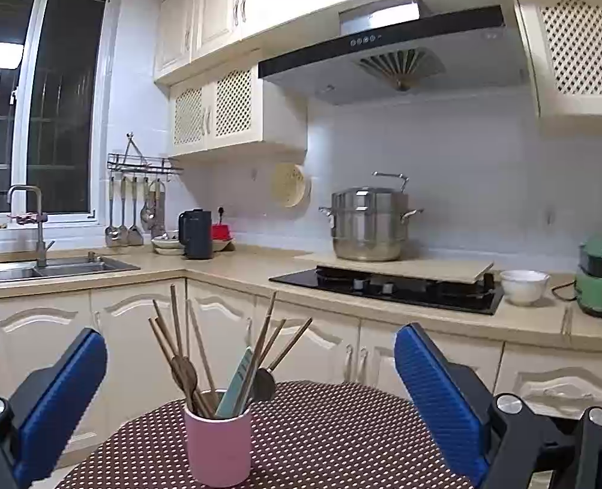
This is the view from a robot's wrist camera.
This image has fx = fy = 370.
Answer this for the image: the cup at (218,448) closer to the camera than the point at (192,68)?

Yes.

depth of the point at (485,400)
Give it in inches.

The depth is 3.1 inches.

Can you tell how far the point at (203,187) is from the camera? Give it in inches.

Close to 83.0 inches.

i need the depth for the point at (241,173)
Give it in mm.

It's about 1991 millimetres away.

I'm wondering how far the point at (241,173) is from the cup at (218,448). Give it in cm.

Approximately 175.9 centimetres.

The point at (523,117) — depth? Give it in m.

About 1.109 metres.

